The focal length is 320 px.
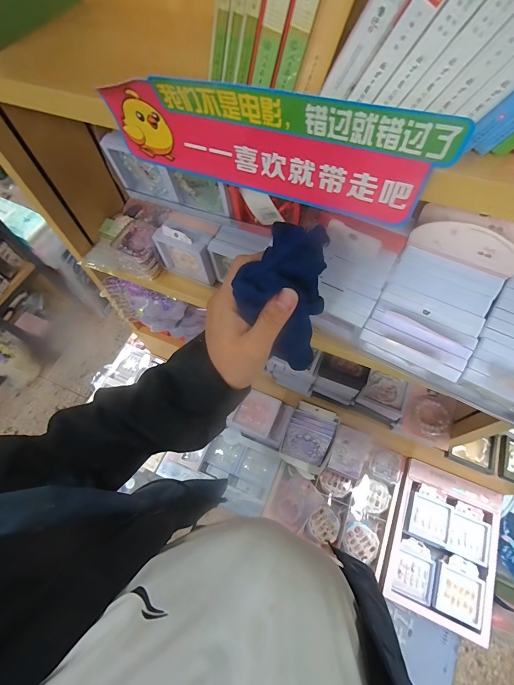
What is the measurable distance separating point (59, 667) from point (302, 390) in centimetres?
61.1

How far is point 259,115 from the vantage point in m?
0.240

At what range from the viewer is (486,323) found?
27.9cm

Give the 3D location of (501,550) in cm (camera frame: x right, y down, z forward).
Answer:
(57.3, 48.7, 74.5)

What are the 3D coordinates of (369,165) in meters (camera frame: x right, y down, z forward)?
(0.086, -0.134, 0.241)

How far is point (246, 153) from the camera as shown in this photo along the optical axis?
0.903 feet

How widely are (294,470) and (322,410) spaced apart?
0.563 feet

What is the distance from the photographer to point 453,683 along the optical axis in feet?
3.559

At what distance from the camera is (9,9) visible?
0.352m

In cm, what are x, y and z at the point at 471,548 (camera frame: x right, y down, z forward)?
(48.7, 46.8, 72.2)

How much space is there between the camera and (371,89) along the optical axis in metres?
0.232

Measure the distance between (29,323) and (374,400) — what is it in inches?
69.89

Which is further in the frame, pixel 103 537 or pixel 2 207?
pixel 2 207

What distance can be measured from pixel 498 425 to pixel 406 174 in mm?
455

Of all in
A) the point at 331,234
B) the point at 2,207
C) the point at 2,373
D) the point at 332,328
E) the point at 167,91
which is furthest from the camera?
the point at 2,373

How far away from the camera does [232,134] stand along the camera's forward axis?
0.265 m

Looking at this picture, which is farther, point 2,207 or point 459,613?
point 2,207

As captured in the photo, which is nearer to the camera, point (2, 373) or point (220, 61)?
point (220, 61)

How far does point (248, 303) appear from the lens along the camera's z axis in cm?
26.1

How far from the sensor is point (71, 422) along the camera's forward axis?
1.053ft

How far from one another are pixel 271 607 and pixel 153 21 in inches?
25.06

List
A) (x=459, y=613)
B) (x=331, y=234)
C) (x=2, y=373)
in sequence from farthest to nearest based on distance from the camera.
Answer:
(x=2, y=373)
(x=459, y=613)
(x=331, y=234)
